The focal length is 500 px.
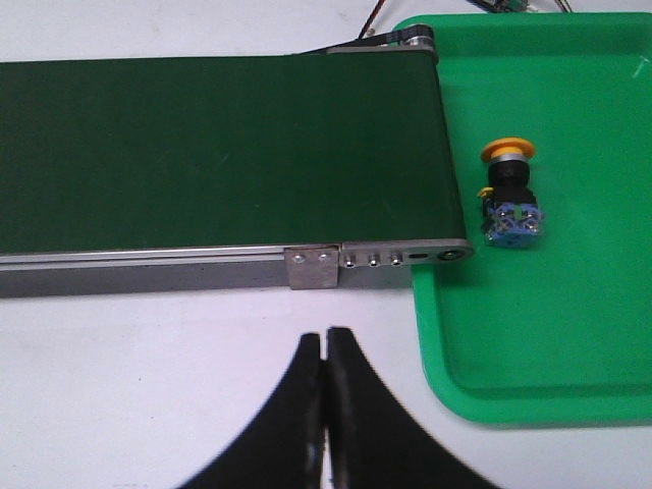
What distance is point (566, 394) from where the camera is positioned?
303 millimetres

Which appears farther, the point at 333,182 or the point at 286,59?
the point at 286,59

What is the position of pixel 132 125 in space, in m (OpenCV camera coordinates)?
(-0.125, -0.070, 0.333)

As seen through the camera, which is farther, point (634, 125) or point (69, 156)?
point (634, 125)

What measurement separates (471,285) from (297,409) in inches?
11.80

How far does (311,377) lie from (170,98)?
297 mm

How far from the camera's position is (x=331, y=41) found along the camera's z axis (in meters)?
0.464

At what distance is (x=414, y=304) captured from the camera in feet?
1.164

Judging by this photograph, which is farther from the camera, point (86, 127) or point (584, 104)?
point (584, 104)

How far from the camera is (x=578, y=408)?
0.965 ft

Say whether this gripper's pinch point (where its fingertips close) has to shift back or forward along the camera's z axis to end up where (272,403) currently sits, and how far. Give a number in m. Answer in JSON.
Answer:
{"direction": "back", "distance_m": 0.034}

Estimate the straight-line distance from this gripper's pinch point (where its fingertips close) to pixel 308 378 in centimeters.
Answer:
2.9

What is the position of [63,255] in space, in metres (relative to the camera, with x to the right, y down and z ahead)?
(-0.151, 0.013, 0.295)

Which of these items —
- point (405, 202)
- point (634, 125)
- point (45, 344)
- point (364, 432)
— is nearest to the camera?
point (364, 432)

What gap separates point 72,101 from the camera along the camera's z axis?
34.0 cm

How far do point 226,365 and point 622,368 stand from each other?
0.856ft

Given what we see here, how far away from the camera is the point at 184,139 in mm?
330

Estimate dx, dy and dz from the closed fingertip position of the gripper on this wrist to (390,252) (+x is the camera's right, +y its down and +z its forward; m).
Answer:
(0.038, -0.020, 0.185)

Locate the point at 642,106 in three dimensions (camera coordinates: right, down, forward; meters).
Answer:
(0.272, -0.108, 0.431)

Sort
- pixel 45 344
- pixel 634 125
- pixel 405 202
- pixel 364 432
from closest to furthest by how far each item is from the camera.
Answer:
pixel 364 432 < pixel 405 202 < pixel 45 344 < pixel 634 125

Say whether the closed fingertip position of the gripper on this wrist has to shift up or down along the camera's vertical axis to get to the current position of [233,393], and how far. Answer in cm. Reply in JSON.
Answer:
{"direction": "down", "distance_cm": 7.3}

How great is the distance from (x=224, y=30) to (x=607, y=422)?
435 millimetres

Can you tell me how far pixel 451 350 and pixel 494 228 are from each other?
0.091 metres

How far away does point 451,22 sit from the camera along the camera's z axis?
43.3cm

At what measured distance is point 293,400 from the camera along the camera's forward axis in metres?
0.082

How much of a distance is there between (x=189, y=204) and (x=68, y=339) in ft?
0.427

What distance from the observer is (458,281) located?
1.181ft
